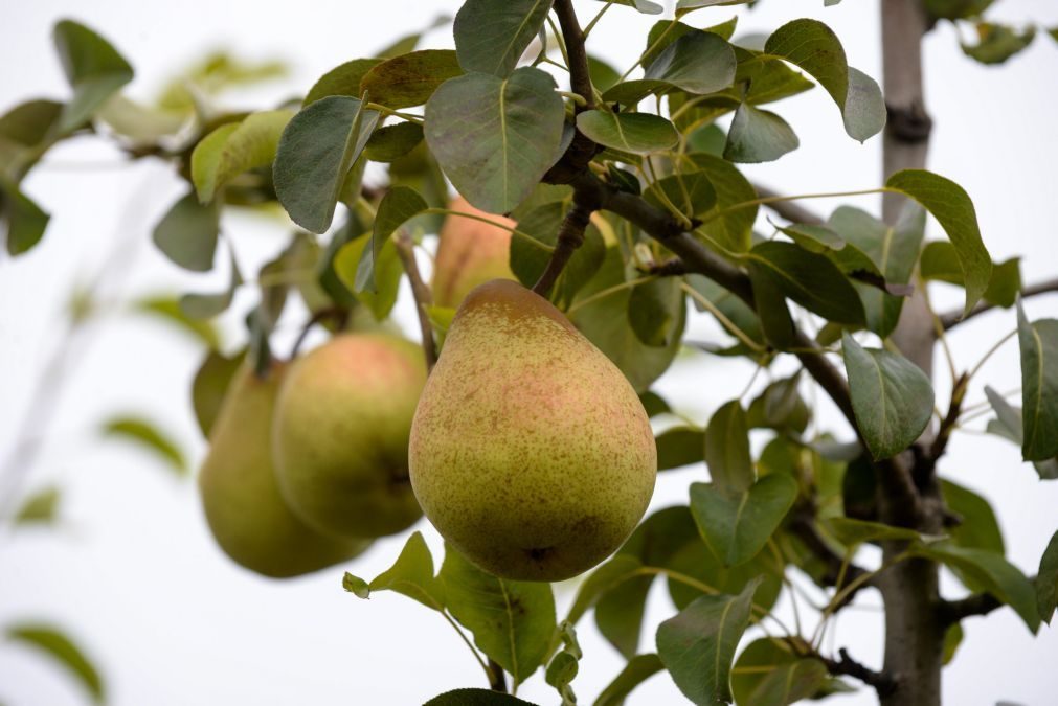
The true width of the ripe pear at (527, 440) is 7 cm.
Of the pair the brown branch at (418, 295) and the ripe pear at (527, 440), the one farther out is the brown branch.
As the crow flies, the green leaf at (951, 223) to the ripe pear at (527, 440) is 18 cm.
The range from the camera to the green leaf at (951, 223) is 62 cm.
